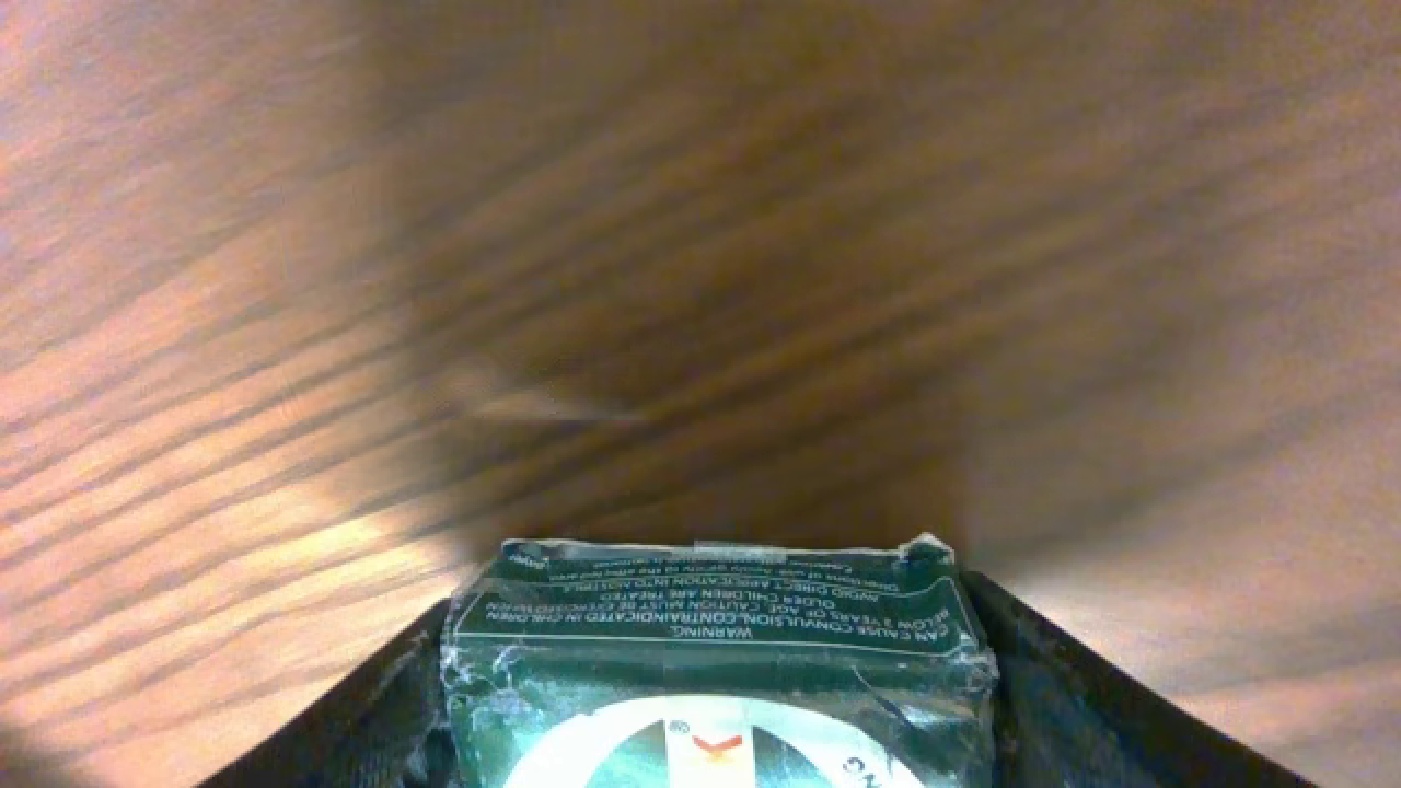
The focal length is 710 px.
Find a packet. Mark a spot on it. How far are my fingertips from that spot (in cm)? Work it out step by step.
Where the fingertips would meet: pixel (692, 652), depth: about 9.5 cm
Packet: pixel (716, 666), depth: about 7.4 cm
Ahead = object depth - fingertip depth = 7.4 - 9.5 = -2.1 cm
Right of the fingertips: about 0.3 cm
Down from the fingertips: about -0.6 cm
Total distance = sqrt(ahead^2 + right^2 + down^2) = sqrt((-2.1)^2 + 0.3^2 + (-0.6)^2) = 2.2 cm
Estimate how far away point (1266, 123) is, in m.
0.074
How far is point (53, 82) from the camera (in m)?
0.085
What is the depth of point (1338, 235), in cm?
7.7
